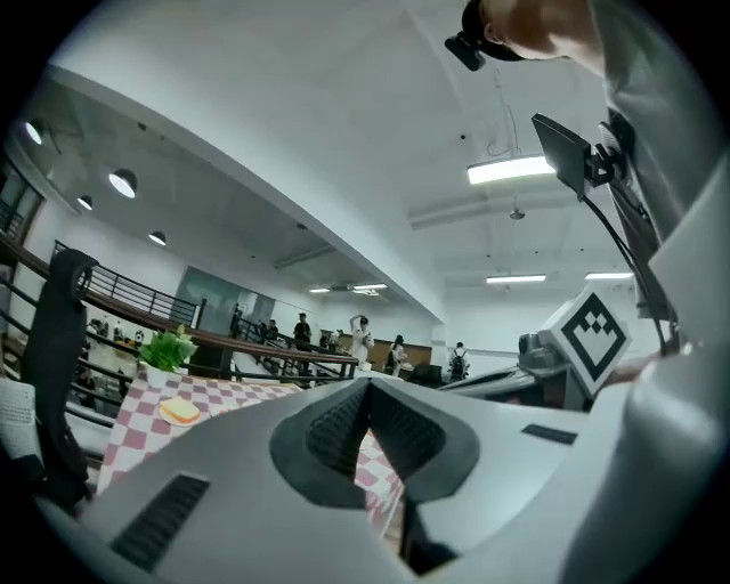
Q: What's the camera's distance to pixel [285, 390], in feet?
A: 3.3 ft.
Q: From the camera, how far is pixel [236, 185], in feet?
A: 8.1 ft.
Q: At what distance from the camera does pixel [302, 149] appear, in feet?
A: 4.4 ft.
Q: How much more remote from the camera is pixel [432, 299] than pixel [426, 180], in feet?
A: 5.4 ft.
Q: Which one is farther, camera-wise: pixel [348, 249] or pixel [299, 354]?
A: Pixel [348, 249].
